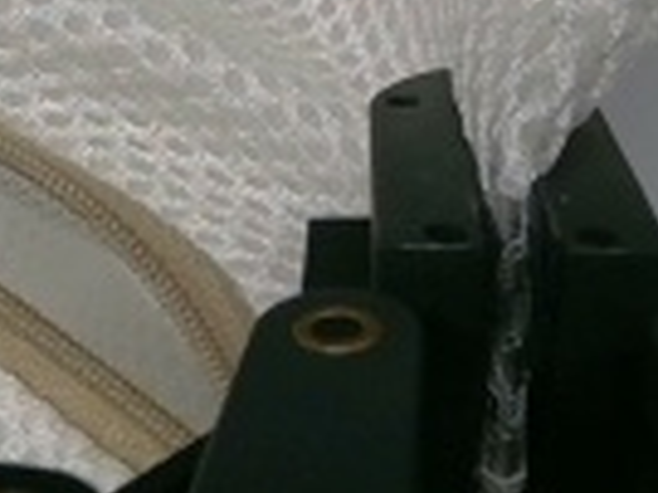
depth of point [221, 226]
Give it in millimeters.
approximately 123 mm
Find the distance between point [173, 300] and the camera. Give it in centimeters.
approximately 12.5 cm
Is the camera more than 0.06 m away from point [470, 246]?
yep
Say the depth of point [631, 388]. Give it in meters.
approximately 0.078 m
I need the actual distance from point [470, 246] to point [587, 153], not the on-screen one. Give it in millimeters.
approximately 20 mm
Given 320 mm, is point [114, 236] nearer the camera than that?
yep
